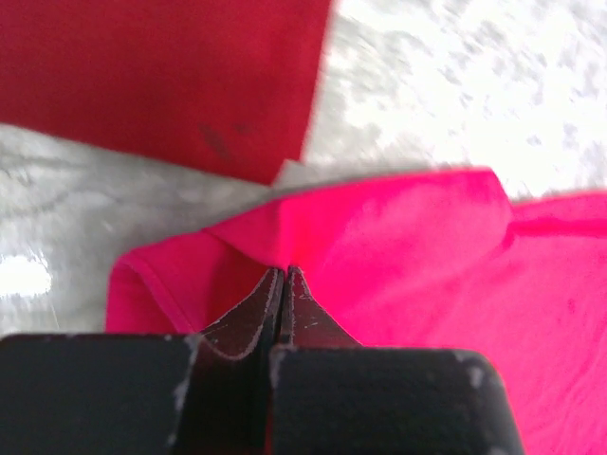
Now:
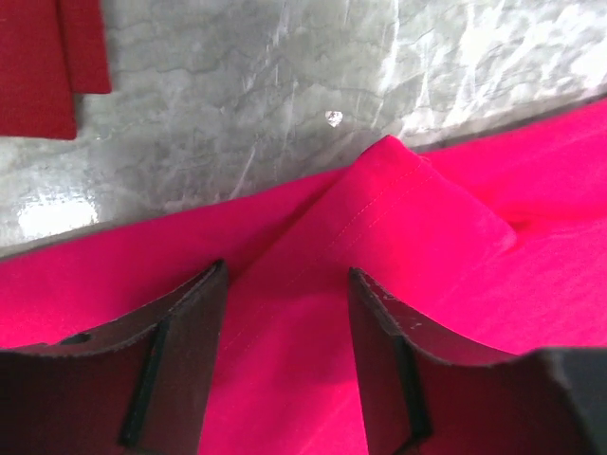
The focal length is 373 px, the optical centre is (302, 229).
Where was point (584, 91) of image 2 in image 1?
[532, 196]
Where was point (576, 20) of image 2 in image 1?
[527, 154]
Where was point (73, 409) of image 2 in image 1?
on the gripper
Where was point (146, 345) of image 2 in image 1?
on the gripper
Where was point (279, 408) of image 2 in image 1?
hidden
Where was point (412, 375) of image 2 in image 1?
on the gripper
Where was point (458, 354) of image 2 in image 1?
on the gripper
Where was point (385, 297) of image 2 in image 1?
on the gripper
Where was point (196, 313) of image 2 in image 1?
on the gripper
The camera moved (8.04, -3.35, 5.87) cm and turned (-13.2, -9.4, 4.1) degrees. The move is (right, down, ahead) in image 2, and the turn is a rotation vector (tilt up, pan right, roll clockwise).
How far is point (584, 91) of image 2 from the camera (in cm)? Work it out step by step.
Match in image 1: (532, 196)
Lens distortion: small
Without the rotation = (532, 196) rotated by (13.2, 9.4, -4.1) degrees = (638, 72)
Disparity in x = 638 - 584 = 54 px
Pixels from centre = 638 - 302 = 336 px
Depth = (focal length · move right - pixels from centre · move ahead) / disparity = (373 · 8.04 - 336 · 5.87) / 54 = (2998.92 - 1972.32) / 54 = 1026.6 / 54 = 19.0 cm
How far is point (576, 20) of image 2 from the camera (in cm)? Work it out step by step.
Match in image 1: (527, 154)
Lens distortion: small
Without the rotation = (527, 154) rotated by (13.2, 9.4, -4.1) degrees = (636, 18)
Disparity in x = 636 - 576 = 60 px
Pixels from centre = 636 - 302 = 334 px
Depth = (focal length · move right - pixels from centre · move ahead) / disparity = (373 · 8.04 - 334 · 5.87) / 60 = (2998.92 - 1960.58) / 60 = 1038.34 / 60 = 17.3 cm
